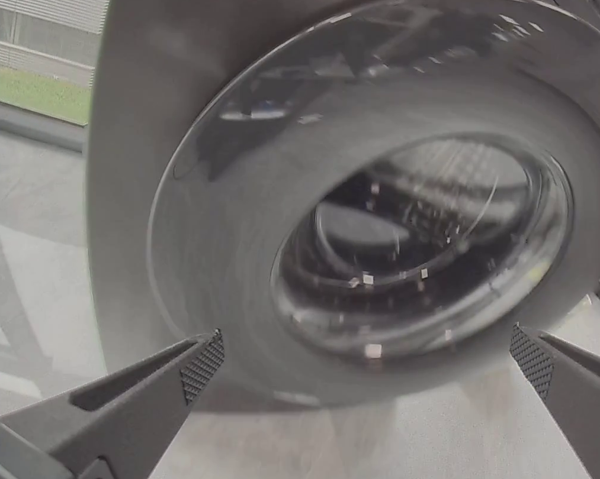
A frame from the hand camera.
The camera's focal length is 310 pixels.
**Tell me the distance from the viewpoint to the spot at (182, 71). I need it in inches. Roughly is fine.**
6 inches, roughly.

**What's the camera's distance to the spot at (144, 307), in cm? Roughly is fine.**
Somewhere near 29 centimeters.

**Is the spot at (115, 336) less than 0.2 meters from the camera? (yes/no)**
no

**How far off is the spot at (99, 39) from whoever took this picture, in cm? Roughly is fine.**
Looks like 13 centimeters.

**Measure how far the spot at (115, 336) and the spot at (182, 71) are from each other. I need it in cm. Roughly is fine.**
Approximately 30 centimeters.

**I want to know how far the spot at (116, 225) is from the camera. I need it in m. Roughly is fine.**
Somewhere near 0.22 meters.

